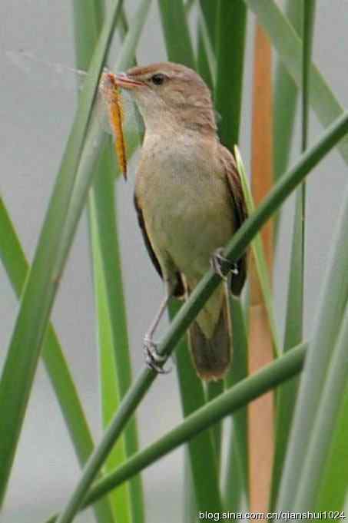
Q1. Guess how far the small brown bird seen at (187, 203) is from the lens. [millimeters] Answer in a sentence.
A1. The small brown bird seen at (187, 203) is at a depth of 786 mm.

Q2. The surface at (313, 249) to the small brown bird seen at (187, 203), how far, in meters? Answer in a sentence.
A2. The segment joining the surface at (313, 249) and the small brown bird seen at (187, 203) has a length of 0.259 m.

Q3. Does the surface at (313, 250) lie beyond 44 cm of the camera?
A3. yep

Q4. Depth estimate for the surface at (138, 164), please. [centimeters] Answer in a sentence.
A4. The camera sees the surface at (138, 164) at a depth of 80.3 cm.

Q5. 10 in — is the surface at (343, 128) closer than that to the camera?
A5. nope

